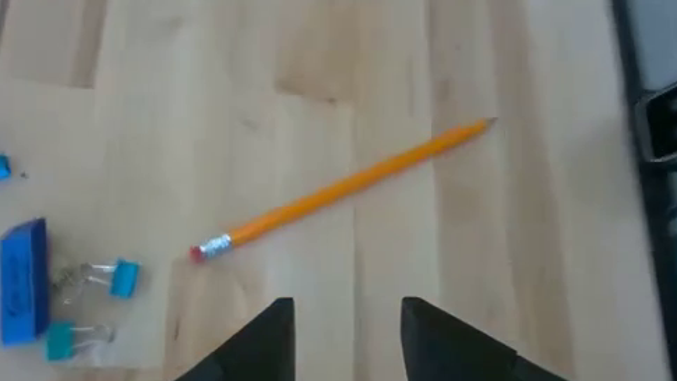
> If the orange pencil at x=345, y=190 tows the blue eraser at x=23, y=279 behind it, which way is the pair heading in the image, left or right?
right
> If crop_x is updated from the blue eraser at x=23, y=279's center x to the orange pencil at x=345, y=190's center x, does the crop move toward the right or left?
right
